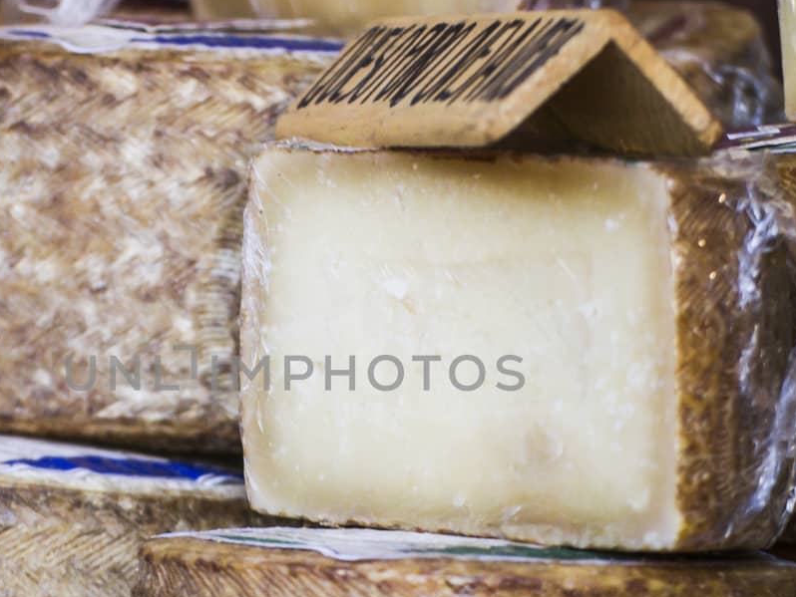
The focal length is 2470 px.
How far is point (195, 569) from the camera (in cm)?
73.3
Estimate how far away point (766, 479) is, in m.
0.72
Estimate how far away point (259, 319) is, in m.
0.78
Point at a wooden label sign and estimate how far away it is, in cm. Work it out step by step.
Location: (506, 87)
Edges: (311, 87), (700, 100)
Apparent span = √((700 − 311)² + (100 − 87)²) = 389 px
True span ≈ 11.2 cm
Distance = focal length × true span / apparent span = 2470 × 11.2 / 389 = 71.1 cm
